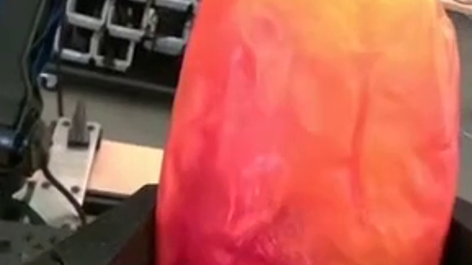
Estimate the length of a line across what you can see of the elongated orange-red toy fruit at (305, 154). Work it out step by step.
Real size ≈ 4.9 cm
Edges: (166, 148), (455, 161)
Size in pixels = √((455 - 166)² + (161 - 148)²) = 289 px
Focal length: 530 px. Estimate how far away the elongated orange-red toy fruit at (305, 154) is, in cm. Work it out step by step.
Distance from the camera = focal length × real size / size in pixels = 530 × 4.9 / 289 = 9.0 cm
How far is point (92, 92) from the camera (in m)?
2.337
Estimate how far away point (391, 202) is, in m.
0.083
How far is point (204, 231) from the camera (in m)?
0.086
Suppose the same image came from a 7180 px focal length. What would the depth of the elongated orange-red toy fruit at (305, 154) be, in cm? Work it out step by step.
Distance from the camera = focal length × real size / size in pixels = 7180 × 4.9 / 289 = 121.7 cm
